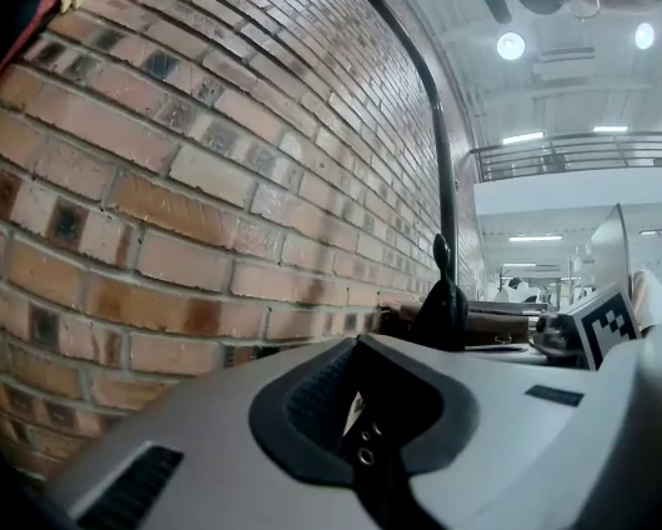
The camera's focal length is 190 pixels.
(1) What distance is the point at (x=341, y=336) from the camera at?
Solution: roughly 0.418 meters
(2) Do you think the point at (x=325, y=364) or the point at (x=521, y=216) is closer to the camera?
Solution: the point at (x=325, y=364)
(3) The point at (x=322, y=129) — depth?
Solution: roughly 0.346 meters
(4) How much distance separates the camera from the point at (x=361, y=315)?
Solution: roughly 0.465 meters
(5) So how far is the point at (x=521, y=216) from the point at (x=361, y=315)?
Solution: roughly 4.066 meters
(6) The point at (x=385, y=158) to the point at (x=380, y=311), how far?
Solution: roughly 0.473 meters
